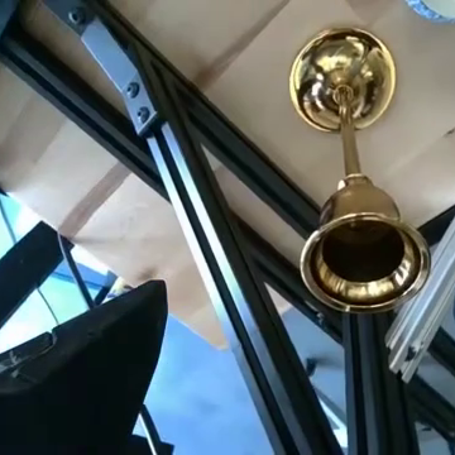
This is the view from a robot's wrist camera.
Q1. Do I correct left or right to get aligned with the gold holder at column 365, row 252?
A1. The answer is right.

